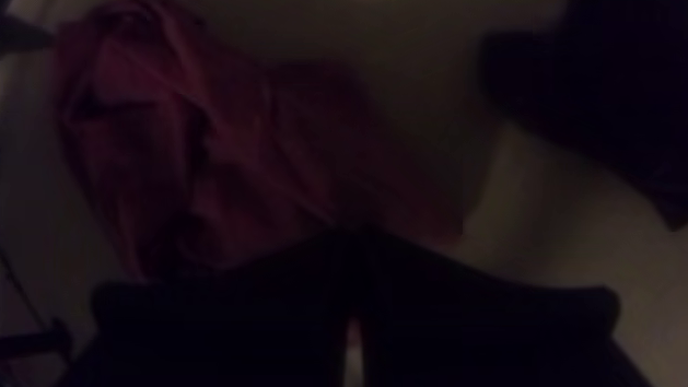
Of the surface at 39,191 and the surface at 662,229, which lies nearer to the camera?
The surface at 662,229.
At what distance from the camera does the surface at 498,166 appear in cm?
~25.5 centimeters.
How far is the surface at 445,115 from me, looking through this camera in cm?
~26.7 centimeters.
